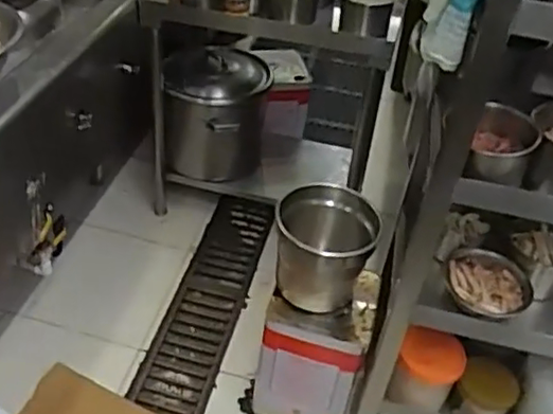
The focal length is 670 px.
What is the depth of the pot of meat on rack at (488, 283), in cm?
132.0
